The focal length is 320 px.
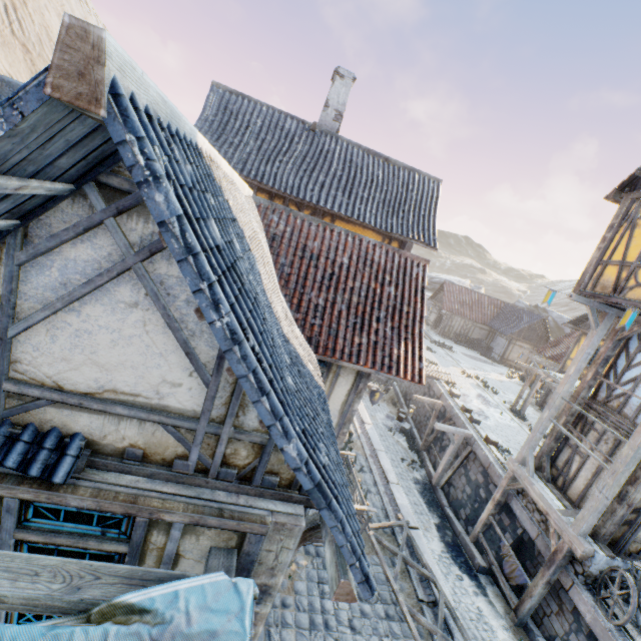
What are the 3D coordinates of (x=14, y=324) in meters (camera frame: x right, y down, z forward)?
(-2.35, 0.03, 2.46)

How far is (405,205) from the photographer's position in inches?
525

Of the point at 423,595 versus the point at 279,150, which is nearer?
the point at 423,595

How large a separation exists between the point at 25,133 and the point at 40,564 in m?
2.90

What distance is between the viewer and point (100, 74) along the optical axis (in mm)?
1384

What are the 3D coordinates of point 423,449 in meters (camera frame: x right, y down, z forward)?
(5.61, 7.03, 17.50)

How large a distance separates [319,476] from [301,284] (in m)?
6.30

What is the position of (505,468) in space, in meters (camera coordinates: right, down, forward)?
(7.15, 5.72, 12.41)

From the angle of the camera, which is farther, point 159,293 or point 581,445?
point 581,445

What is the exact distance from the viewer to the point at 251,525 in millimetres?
2928

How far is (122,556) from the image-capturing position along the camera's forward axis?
2918mm

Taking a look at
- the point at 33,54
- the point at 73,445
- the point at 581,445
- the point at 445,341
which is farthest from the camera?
the point at 33,54

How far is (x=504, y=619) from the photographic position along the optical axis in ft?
30.5

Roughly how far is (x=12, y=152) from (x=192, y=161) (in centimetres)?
108

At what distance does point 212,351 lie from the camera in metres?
2.72

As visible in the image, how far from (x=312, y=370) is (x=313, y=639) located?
14.1ft

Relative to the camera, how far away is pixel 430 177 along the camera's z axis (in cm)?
1428

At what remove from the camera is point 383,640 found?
5.50m

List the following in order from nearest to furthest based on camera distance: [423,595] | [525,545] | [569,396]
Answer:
1. [423,595]
2. [525,545]
3. [569,396]

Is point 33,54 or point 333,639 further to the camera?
point 33,54

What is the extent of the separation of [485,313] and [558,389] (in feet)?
95.1

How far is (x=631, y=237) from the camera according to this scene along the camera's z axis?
342 inches

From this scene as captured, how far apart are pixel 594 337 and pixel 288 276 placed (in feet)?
31.2
